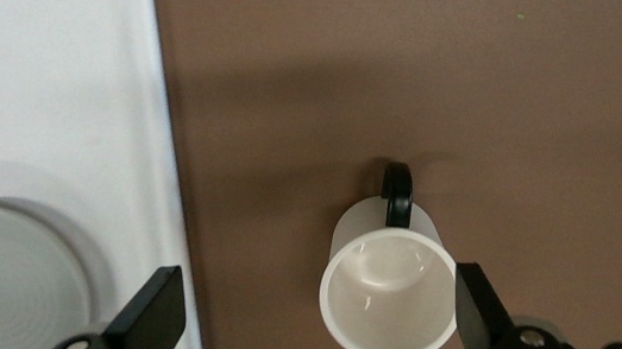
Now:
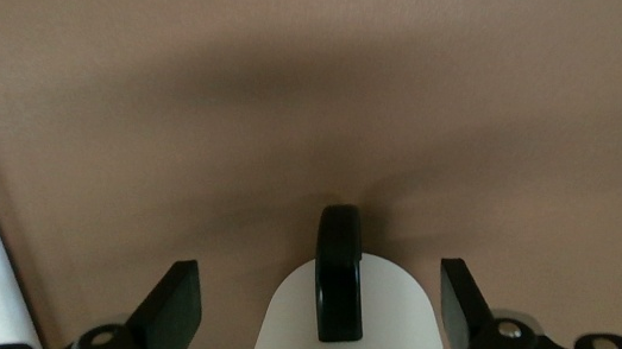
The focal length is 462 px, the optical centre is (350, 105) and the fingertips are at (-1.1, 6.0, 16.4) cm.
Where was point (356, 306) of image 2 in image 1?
[409, 214]
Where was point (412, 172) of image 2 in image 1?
[438, 152]
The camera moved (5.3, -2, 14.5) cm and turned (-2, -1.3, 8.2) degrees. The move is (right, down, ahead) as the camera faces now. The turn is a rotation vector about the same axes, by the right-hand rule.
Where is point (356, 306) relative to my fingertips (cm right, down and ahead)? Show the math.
Same point in image 1: (409, 214)
Lens distortion: small
Without the rotation = (409, 214) rotated by (2, 1.3, -8.2) degrees = (433, 187)
Parallax in y = 187 - 306 = -119 px
Pixels from centre = 187 - 105 = 82 px
Depth = (focal length * move down - pixels from centre * move ahead) / parallax = (462 * (-2) - 82 * 14.5) / (-119) = (-924 - 1189) / (-119) = -2113 / (-119) = 17.8 cm
Right of the camera = (x - centre x) * depth / focal length = (356 - 350) * 17.8 / 462 = 0.2 cm
Down from the camera = (y - centre y) * depth / focal length = (306 - 105) * 17.8 / 462 = 7.7 cm
From the fingertips = (right, down, depth) - fingertips = (0.2, 7.7, 17.8) - (-1.1, 6.0, 16.4) = (1.3, 1.7, 1.4) cm
Between the fingers? no
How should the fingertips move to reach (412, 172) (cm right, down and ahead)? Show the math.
Same point in image 1: (438, 152)
Lens distortion: small
Without the rotation = (438, 152) rotated by (2, 1.3, -8.2) degrees = (453, 122)
Parallax in y = 122 - 172 = -50 px
Pixels from centre = 122 - 105 = 17 px
Depth = (focal length * move down - pixels from centre * move ahead) / parallax = (462 * (-2) - 17 * 14.5) / (-50) = (-924 - 246.5) / (-50) = -1170.5 / (-50) = 23.4 cm
Right of the camera = (x - centre x) * depth / focal length = (412 - 350) * 23.4 / 462 = 3.1 cm
Down from the camera = (y - centre y) * depth / focal length = (172 - 105) * 23.4 / 462 = 3.4 cm
From the fingertips = (right, down, depth) - fingertips = (3.1, 3.4, 23.4) - (-1.1, 6.0, 16.4) = (4.2, -2.6, 7.0) cm
Between the fingers? no
